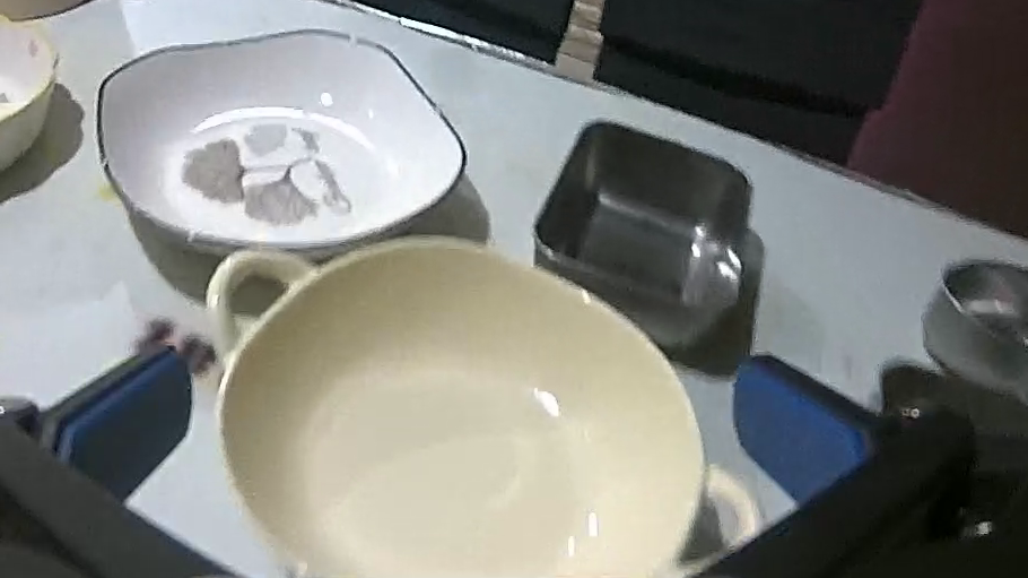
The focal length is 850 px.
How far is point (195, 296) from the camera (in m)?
0.396
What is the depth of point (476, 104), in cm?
57.2
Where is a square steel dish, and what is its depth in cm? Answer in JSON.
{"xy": [642, 229], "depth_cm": 49.1}
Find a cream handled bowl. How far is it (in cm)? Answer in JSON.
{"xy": [461, 415], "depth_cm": 36.0}
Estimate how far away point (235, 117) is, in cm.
51.3
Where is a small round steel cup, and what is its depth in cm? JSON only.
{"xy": [1009, 313], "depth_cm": 43.1}
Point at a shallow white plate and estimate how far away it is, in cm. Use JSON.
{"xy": [280, 138], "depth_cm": 50.6}
